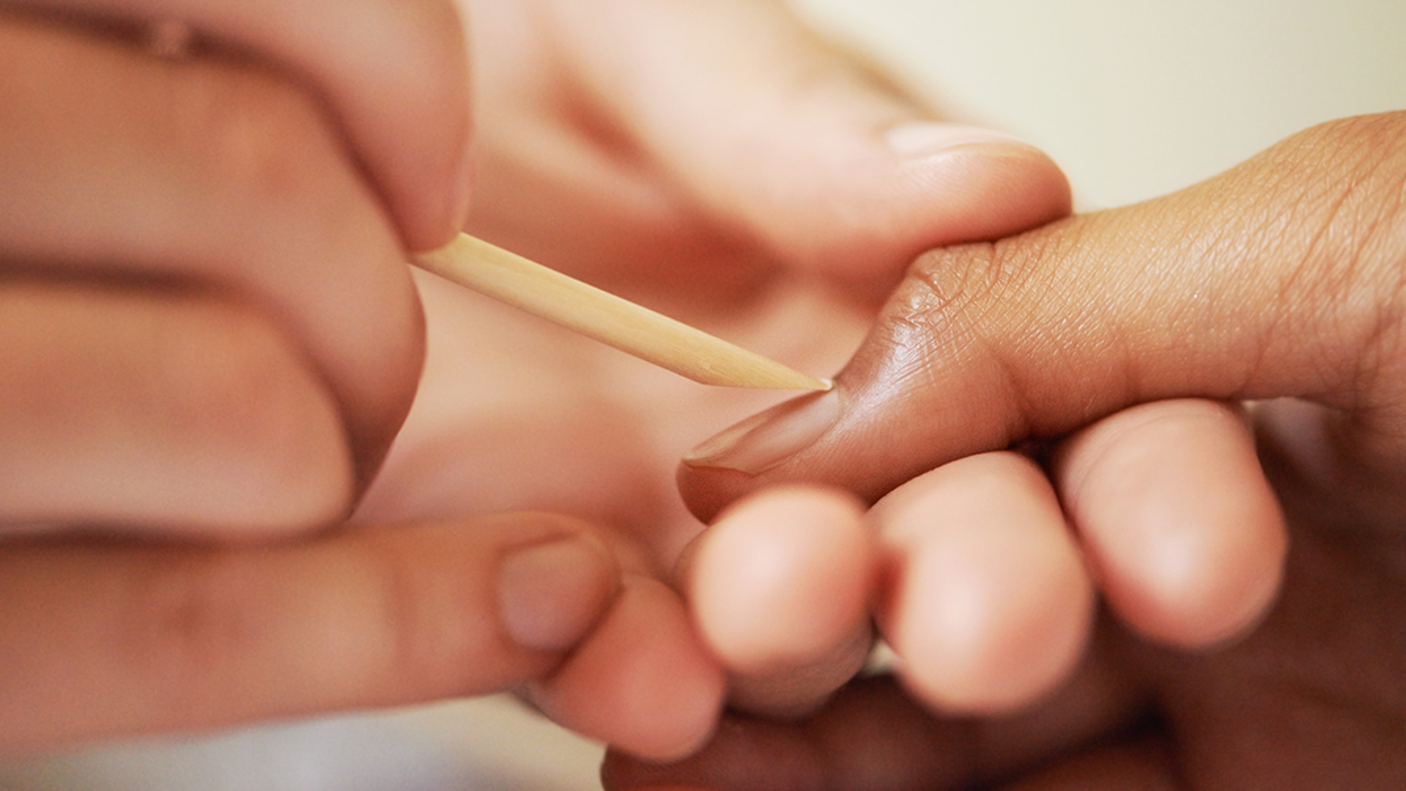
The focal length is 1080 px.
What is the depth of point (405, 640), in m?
0.082
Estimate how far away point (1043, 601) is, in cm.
7.0
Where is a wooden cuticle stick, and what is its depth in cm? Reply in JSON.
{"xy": [606, 318], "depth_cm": 8.9}
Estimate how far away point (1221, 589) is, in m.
0.072
